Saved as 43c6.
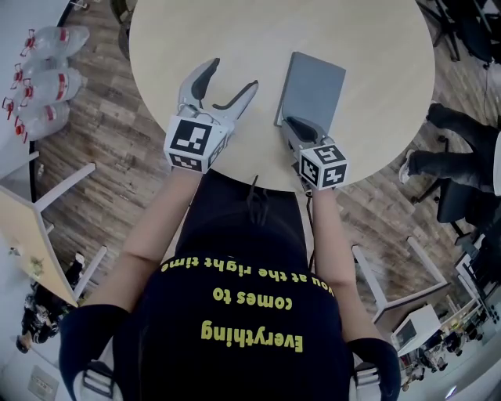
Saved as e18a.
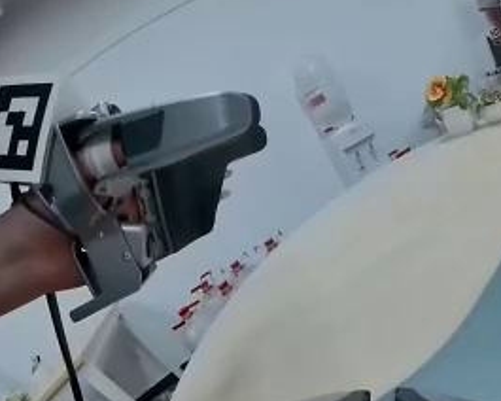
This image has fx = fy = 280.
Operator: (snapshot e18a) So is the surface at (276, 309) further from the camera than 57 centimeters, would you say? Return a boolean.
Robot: false
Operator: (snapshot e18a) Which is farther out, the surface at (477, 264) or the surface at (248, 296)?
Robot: surface at (248, 296)
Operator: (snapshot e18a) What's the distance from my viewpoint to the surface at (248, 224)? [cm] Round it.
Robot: 204
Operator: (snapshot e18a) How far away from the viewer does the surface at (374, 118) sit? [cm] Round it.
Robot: 196
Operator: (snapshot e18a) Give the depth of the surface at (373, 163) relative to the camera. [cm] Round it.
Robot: 174
